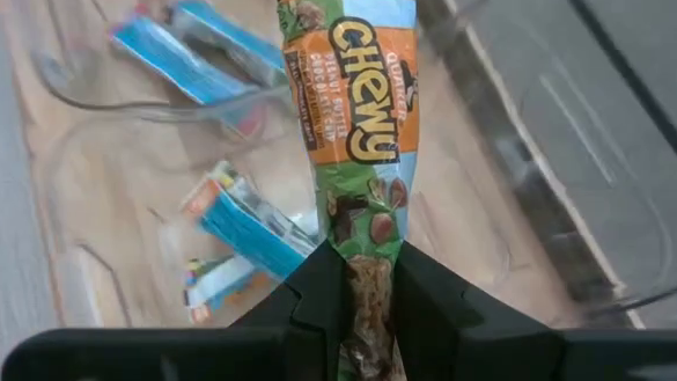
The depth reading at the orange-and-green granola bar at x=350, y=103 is 8.3 cm.
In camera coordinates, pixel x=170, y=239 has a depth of 24.3 cm.
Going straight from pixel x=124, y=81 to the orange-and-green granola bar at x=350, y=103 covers 25.6 cm.
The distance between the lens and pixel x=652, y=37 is 37.2 cm.
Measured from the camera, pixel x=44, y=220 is 23.5 cm away.
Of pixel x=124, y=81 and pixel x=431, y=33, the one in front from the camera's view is pixel x=124, y=81.
